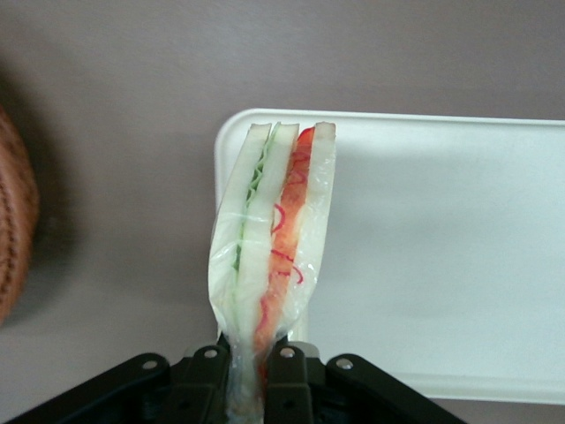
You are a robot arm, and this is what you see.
Q1. For my depth test, please say which of the basket near column 13, row 221 and the spot at column 237, row 253 is the farther object.
A1. the basket near column 13, row 221

Q2. distance camera the sandwich near column 274, row 238
A2. 13.7 cm

Q3. How much farther into the scene does the spot at column 239, row 134 lie than the spot at column 327, row 208?
A3. 12.7 cm

Q4. Would you say the spot at column 487, row 313 sits under 10 cm away from the camera? Answer yes or no.
A4. no

Q5. From this vantage point, how far off is the spot at column 88, row 98?
A5. 26.8 cm

Q6. quick q: the spot at column 416, row 315 under 13 cm from the cam? Answer yes or no.
A6. no

Q7. What's the length of the vector from the basket near column 13, row 221 to the sandwich near column 274, row 238?
A7. 21.2 cm

Q8. How far is the spot at column 377, row 124 from where the picture was taken?
A8. 26.7 cm

